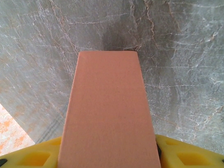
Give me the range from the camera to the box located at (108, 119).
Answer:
75 millimeters.
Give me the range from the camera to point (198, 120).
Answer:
134 millimeters.
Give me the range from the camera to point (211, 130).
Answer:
135 millimeters.
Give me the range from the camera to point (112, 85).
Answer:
87 millimeters.
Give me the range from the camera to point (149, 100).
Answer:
145 millimeters.
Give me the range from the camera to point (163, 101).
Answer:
137 millimeters.
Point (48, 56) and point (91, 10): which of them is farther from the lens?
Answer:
Point (48, 56).
